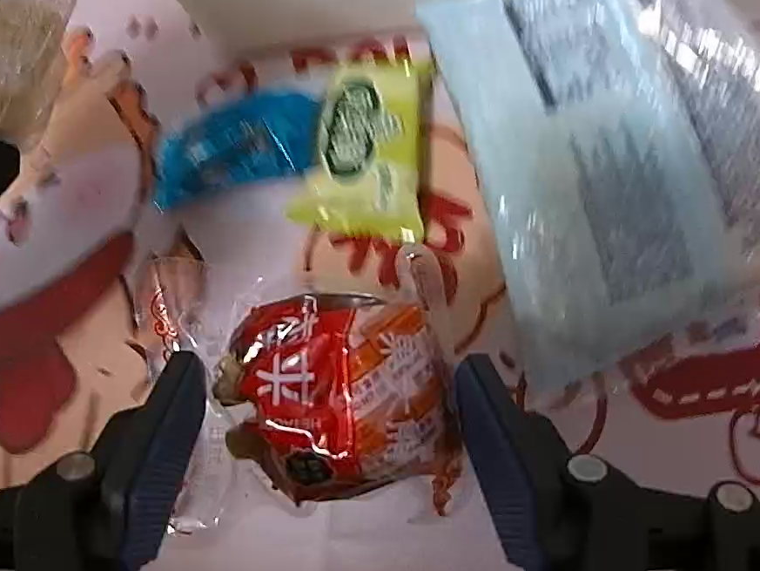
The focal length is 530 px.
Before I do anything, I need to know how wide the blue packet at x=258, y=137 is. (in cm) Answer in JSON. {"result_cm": 3.4}
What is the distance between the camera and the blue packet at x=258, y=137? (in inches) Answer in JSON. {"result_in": 7.9}
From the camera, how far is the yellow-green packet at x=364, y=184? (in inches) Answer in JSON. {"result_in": 7.4}
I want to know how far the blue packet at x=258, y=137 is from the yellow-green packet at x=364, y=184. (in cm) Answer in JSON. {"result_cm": 4.6}
